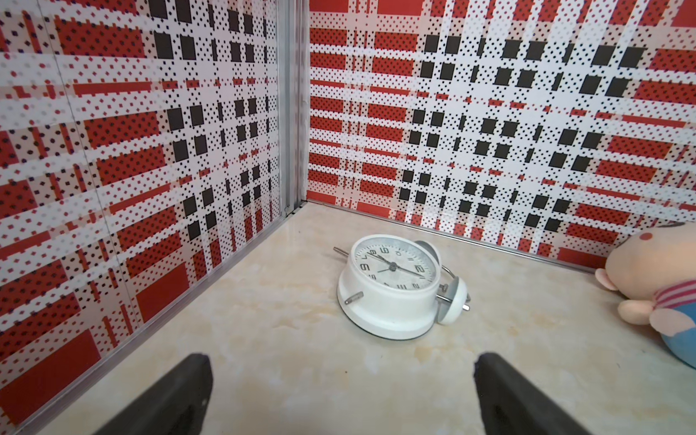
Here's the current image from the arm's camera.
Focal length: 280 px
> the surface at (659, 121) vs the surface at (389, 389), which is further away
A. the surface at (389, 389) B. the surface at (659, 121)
B
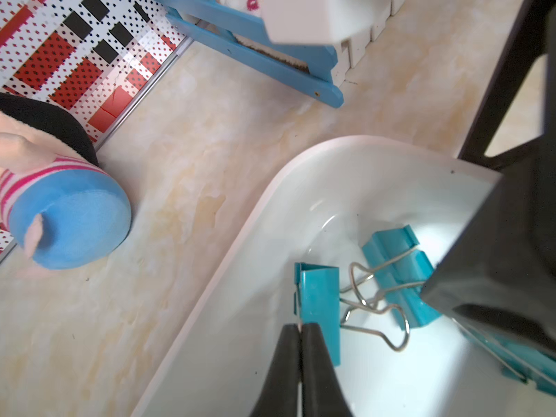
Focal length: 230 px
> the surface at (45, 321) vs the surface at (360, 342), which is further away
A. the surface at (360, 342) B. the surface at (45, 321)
B
